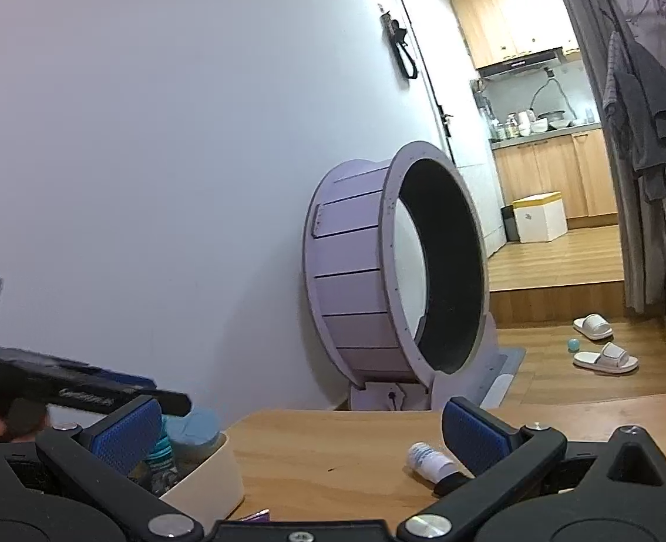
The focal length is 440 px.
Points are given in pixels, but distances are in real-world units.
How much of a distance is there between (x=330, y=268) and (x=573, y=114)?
3215mm

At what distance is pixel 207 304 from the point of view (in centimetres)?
115.2

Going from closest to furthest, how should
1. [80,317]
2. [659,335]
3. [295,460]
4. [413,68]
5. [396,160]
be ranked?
[295,460] < [80,317] < [396,160] < [659,335] < [413,68]

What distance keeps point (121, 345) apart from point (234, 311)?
360mm

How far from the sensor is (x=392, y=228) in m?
1.162

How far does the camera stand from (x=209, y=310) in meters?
1.155

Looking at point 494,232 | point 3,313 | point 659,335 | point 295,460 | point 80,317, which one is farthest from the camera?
point 494,232

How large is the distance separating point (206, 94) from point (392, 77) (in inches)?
49.86

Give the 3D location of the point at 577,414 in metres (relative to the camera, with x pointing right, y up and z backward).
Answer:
(0.252, -0.141, -0.380)

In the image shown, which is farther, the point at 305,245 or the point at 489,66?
the point at 489,66

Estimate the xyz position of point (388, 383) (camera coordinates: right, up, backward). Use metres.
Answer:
(0.178, -0.351, -1.341)

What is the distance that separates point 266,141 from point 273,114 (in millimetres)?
117

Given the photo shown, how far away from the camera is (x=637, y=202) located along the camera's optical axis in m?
1.487

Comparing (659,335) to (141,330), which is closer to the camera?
(141,330)

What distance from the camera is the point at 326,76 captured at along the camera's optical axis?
5.528ft

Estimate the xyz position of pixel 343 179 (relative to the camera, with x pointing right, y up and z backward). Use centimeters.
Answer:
(3.6, 29.0, -137.0)

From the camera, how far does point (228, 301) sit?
121.0cm

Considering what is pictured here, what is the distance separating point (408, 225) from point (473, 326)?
52.7 centimetres

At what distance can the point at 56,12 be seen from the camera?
32.57 inches

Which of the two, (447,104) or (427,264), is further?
(447,104)

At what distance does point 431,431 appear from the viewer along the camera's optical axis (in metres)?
0.440

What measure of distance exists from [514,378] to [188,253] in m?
1.233

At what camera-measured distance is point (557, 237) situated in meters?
2.942
